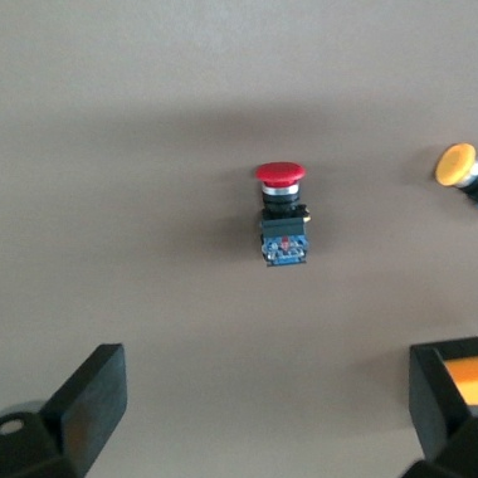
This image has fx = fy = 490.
To bring the jaws onto the red-capped button vertically in the wrist view, the gripper should travel 4.2 centimetres up.
